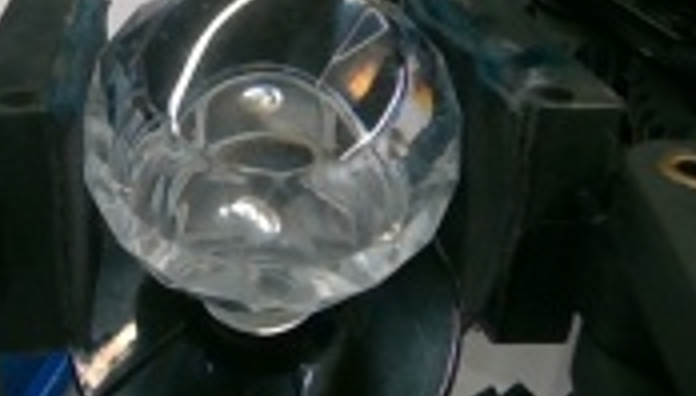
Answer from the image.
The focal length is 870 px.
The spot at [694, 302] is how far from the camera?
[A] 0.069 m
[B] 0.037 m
[A] 0.069 m
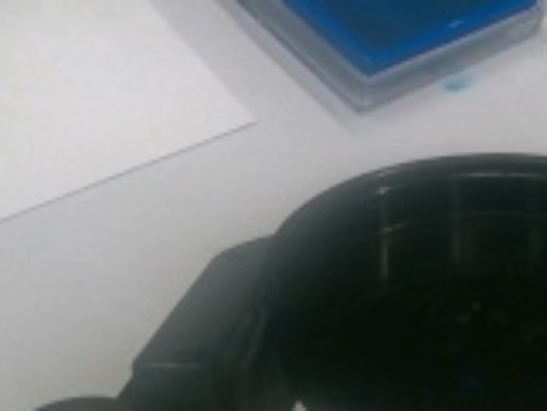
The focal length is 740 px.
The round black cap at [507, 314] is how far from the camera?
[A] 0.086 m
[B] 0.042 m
[A] 0.086 m
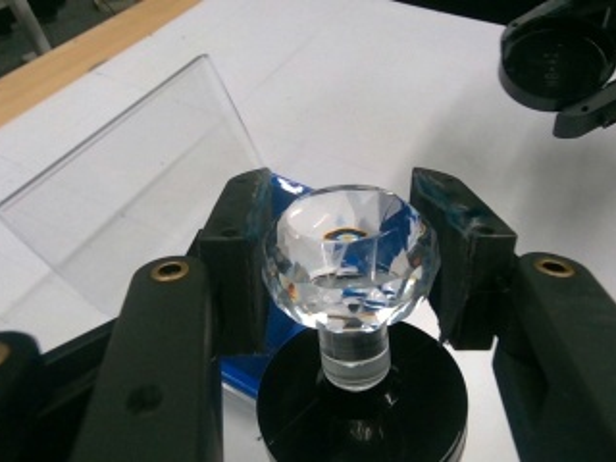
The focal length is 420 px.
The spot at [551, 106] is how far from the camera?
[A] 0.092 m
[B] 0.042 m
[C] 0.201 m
[C] 0.201 m
